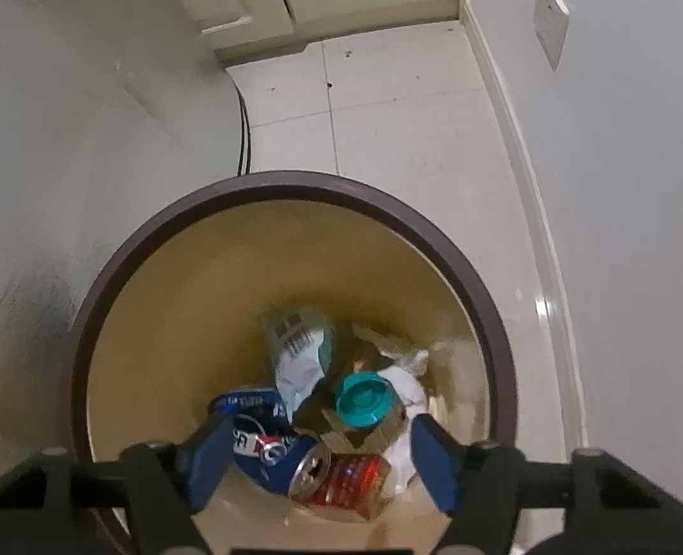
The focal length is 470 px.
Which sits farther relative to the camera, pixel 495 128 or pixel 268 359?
pixel 495 128

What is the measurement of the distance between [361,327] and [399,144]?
509 millimetres

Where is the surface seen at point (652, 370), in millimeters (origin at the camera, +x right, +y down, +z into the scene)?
(299, 84, 376)

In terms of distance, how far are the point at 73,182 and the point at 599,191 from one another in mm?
551

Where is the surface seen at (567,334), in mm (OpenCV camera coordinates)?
(323, 77, 615)

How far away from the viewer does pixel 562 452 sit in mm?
630

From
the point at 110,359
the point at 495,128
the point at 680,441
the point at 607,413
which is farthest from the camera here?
the point at 495,128

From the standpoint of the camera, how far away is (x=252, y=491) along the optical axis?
0.374m

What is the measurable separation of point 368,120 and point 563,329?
0.505 metres

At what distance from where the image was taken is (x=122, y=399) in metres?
0.273

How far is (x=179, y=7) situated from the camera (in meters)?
0.663

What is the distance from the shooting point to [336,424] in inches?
15.75

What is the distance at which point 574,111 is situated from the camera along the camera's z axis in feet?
1.578

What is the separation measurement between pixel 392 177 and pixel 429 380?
1.576 feet

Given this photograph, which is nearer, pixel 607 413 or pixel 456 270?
pixel 456 270

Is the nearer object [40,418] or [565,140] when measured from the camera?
[40,418]

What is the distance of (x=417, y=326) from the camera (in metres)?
0.339

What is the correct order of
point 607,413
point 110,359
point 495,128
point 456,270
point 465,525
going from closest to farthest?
1. point 465,525
2. point 456,270
3. point 110,359
4. point 607,413
5. point 495,128

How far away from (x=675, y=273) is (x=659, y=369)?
9.9cm

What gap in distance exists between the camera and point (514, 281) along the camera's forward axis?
0.715m

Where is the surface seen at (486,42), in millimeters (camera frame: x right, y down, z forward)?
(269, -439, 771)

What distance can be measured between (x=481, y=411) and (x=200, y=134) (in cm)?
62.9

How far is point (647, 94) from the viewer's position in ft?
1.025
